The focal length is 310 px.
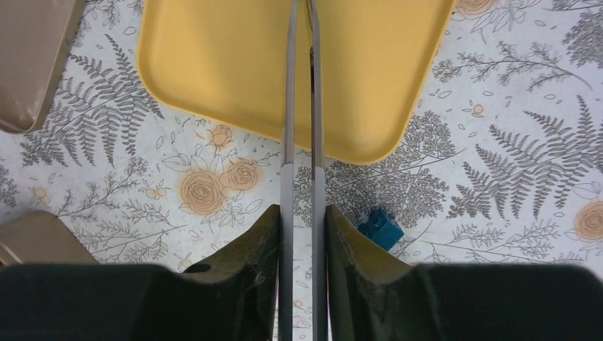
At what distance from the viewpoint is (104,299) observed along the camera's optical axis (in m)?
0.032

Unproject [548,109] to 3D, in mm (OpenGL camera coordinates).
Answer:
(206, 55, -256)

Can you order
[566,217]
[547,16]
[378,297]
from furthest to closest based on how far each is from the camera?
[566,217], [547,16], [378,297]

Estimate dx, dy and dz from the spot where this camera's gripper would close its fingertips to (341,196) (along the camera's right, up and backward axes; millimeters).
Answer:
(35, -2, -131)

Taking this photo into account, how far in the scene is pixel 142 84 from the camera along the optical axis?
0.843 ft

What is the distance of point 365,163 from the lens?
256 millimetres

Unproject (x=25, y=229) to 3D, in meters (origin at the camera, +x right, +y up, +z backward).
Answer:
(-0.241, -0.048, -0.263)

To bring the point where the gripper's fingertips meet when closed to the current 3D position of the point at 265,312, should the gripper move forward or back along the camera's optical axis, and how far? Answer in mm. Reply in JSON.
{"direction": "back", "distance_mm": 59}

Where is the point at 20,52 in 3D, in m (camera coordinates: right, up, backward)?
(-0.232, 0.100, -0.250)

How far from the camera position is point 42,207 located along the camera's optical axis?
0.289 m

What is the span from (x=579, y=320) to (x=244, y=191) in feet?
0.865

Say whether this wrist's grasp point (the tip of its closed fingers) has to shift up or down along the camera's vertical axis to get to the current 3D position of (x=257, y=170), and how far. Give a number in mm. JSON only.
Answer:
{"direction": "up", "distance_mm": 22}

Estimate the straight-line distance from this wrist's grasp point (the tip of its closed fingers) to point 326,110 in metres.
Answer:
0.130

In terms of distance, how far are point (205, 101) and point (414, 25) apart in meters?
0.178

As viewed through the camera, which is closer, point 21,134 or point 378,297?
point 378,297

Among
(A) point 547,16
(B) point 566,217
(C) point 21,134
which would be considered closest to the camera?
(A) point 547,16

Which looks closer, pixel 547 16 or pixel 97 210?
pixel 547 16

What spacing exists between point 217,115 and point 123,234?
0.503 ft

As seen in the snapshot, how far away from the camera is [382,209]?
0.912ft

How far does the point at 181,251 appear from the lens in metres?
0.298

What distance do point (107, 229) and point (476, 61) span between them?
0.363m

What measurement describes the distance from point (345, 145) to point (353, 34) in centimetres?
8.9

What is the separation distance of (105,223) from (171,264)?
7.3 cm

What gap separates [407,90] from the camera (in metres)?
0.250

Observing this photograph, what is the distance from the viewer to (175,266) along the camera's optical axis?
11.92 inches

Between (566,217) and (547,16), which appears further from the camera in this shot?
(566,217)

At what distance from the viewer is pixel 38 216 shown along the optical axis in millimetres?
282
